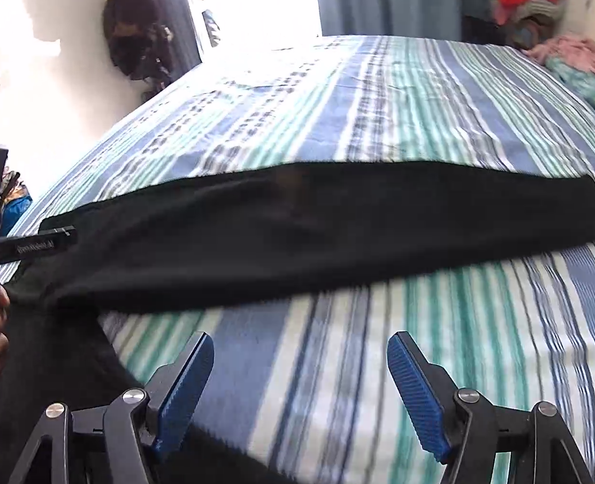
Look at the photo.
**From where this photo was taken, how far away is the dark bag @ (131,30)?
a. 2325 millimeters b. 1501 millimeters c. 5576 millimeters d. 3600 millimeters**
b. 1501 millimeters

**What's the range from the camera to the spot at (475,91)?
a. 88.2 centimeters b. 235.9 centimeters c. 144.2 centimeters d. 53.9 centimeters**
d. 53.9 centimeters

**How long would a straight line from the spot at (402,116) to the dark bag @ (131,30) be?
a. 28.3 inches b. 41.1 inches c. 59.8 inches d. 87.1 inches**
d. 87.1 inches

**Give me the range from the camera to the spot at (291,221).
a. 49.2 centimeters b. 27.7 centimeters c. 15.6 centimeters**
b. 27.7 centimeters

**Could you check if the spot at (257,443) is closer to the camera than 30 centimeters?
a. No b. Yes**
b. Yes

